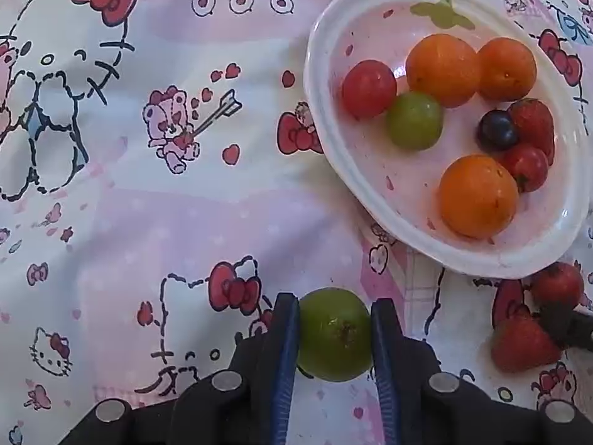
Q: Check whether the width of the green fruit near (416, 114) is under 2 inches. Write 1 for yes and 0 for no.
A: 1
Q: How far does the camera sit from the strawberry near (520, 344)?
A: It's 6.6 inches away.
